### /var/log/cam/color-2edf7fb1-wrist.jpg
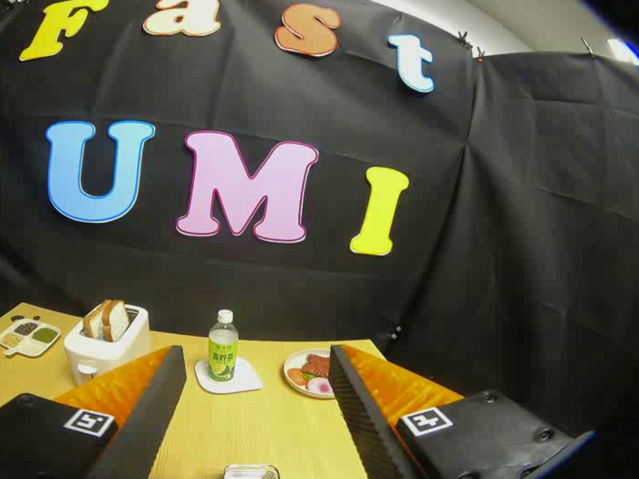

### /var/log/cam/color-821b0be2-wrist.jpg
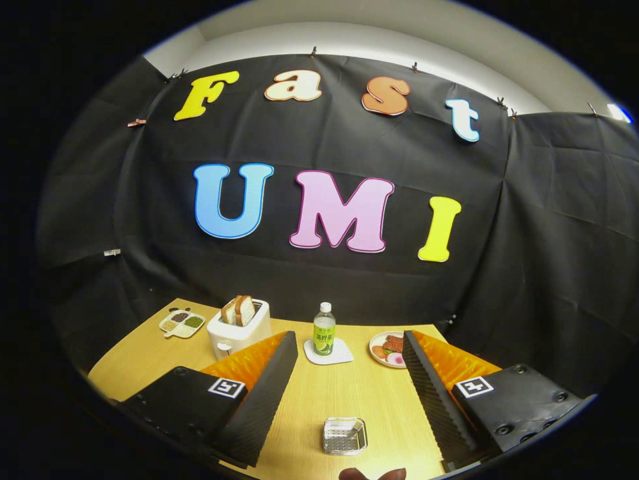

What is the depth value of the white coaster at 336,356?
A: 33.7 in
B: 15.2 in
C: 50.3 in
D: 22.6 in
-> D
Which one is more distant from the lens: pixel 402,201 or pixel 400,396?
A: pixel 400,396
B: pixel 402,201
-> B
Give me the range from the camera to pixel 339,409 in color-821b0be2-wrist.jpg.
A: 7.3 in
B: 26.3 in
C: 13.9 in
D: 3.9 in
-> C
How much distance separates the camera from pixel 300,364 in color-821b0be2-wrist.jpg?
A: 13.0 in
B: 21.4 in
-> B
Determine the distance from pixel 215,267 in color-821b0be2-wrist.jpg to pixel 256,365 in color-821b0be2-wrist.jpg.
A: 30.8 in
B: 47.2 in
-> A
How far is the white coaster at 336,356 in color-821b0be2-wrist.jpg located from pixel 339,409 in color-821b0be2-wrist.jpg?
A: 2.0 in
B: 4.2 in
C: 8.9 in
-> C
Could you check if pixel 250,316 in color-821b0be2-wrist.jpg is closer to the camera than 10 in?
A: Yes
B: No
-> B
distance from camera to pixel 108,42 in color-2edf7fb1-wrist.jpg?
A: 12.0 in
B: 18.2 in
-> B
